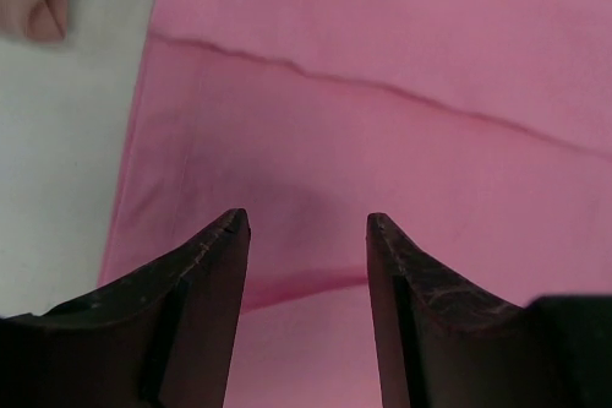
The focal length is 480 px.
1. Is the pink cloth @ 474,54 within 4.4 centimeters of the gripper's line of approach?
No.
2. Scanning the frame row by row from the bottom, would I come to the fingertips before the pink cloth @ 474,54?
Yes.
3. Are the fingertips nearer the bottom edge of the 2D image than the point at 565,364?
No.
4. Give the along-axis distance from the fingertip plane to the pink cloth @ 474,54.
2.9 inches.
